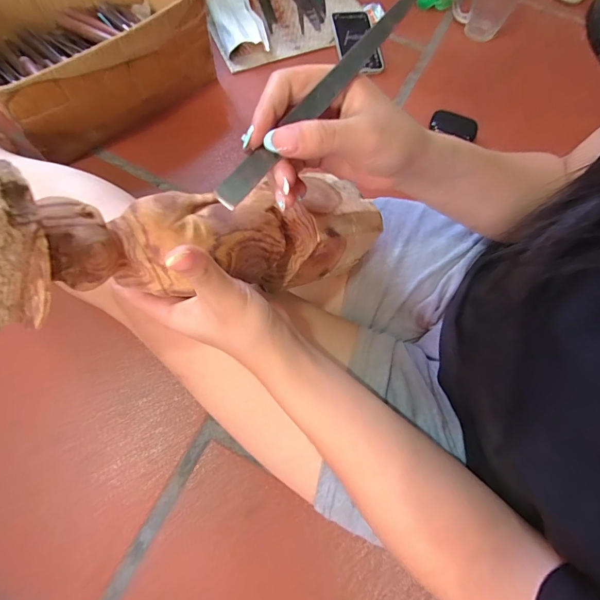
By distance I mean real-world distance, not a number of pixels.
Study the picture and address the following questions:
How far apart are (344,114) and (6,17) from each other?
67.2 centimetres

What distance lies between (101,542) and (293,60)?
800 millimetres

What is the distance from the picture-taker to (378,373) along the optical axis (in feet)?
1.078

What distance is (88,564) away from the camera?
0.427m

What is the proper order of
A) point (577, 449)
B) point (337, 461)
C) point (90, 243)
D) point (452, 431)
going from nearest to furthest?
point (90, 243)
point (577, 449)
point (337, 461)
point (452, 431)

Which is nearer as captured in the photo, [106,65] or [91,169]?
[106,65]

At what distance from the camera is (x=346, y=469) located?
0.849ft

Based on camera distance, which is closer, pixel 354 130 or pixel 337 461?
pixel 354 130

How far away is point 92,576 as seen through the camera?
16.66 inches

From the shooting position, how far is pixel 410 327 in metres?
0.393

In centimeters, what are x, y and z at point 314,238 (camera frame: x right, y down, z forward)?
(1.1, -4.8, 27.6)

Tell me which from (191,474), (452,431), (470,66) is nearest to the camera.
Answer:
(452,431)

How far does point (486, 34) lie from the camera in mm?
723

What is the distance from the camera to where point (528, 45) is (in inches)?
28.96

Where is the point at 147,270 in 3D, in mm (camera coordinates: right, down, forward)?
(-86, -17, 206)

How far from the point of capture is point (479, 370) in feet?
0.984

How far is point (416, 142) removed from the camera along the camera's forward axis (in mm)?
235

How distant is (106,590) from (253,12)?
927 millimetres

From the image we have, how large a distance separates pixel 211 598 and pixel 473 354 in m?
0.374

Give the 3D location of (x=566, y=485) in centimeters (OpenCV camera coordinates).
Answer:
(13.7, 9.4, 20.3)

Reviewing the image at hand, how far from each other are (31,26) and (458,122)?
2.410 ft

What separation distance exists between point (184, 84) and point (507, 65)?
623 millimetres

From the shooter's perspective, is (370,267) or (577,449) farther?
(370,267)
